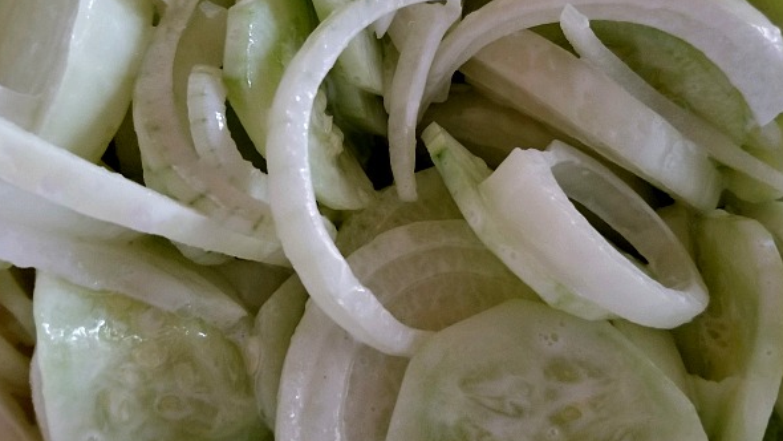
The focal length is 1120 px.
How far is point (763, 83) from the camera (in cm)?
17.7
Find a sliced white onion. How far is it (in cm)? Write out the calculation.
Location: (296, 161)
Opposite edges: (323, 310), (352, 1)
Size in pixels = √((352 − 323)² + (310 − 1)²) = 310 px
Physical size ≈ 4.6 cm
Distance from the camera = focal length × physical size ÷ size in pixels = 1120 × 4.6 ÷ 310 = 16.6 cm
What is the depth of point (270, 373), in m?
0.181
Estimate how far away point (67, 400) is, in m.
0.173
